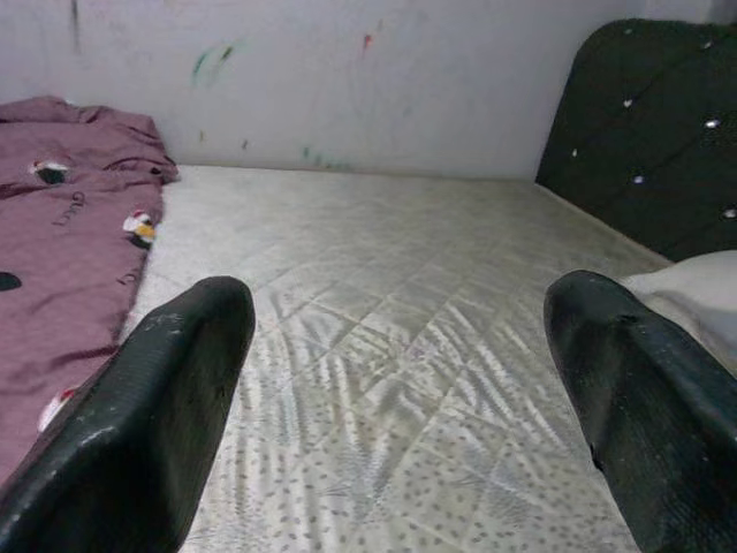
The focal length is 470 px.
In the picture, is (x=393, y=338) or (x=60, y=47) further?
(x=60, y=47)

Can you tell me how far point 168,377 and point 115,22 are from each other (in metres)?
1.353

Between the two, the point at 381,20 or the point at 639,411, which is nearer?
the point at 639,411

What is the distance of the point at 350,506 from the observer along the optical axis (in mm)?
489

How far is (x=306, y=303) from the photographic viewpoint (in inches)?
31.54

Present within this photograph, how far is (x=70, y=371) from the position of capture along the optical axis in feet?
1.864

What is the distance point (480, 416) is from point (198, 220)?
71.4 cm

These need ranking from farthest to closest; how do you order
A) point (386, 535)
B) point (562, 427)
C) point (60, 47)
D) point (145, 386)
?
point (60, 47)
point (562, 427)
point (386, 535)
point (145, 386)

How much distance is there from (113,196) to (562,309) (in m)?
1.069

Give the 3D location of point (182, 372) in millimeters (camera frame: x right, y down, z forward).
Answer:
(-27, 14, 68)

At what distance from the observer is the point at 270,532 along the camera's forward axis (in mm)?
454

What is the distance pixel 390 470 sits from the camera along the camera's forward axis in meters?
0.534

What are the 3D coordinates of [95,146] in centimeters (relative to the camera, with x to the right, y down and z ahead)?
(-63.4, -29.8, 107.4)

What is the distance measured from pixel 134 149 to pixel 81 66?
0.820ft

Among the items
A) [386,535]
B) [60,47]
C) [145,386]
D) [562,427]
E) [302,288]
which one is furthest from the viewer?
[60,47]

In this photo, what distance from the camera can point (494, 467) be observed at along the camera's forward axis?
56.0 cm

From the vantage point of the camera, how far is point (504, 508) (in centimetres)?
51.2

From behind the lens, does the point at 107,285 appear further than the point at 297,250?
No

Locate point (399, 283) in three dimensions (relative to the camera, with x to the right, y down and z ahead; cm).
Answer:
(5.5, 1.5, 90.8)

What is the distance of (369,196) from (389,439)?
839 millimetres

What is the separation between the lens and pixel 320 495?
0.495 meters

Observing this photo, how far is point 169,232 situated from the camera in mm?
949

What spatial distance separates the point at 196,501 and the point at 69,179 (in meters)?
1.120
